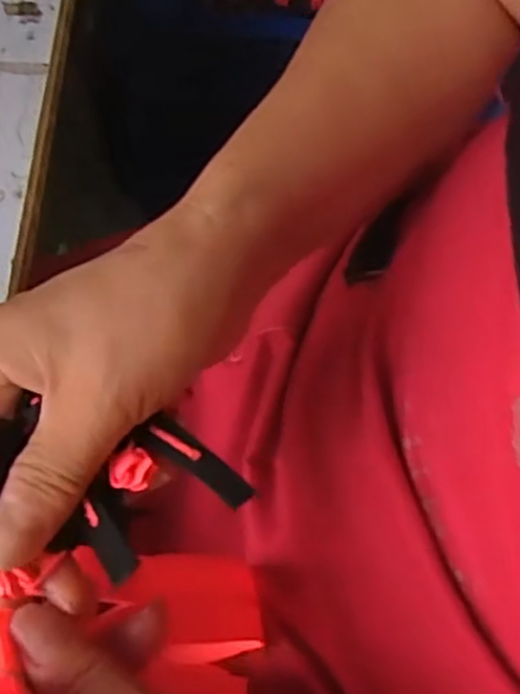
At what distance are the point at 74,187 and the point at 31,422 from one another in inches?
21.53

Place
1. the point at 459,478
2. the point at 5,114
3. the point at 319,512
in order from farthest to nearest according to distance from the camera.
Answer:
the point at 5,114 → the point at 319,512 → the point at 459,478

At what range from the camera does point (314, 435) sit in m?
0.336

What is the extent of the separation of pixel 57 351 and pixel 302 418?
148 mm

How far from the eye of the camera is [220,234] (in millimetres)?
246

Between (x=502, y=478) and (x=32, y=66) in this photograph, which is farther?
(x=32, y=66)

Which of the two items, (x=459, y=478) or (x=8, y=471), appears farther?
(x=459, y=478)

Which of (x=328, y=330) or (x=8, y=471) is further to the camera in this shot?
(x=328, y=330)

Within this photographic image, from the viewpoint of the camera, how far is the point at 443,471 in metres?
0.271

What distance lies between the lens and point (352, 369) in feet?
1.071

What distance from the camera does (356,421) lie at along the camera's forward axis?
317mm

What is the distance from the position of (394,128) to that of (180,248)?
5.06 inches

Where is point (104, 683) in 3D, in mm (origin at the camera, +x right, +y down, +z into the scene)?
(-45, 96, 218)

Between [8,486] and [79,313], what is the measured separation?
0.058 metres

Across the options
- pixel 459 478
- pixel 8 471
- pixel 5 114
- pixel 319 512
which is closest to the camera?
pixel 8 471

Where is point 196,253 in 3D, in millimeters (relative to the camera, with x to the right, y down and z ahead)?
(-21, -30, 241)

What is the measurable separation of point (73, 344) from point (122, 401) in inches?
0.92

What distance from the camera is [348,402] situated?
1.059ft

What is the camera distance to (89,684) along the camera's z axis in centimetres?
21.7

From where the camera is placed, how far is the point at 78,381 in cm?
22.7

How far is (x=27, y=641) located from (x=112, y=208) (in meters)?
0.598

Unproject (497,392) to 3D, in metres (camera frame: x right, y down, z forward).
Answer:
(0.075, 0.014, 0.245)

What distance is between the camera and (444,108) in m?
0.330
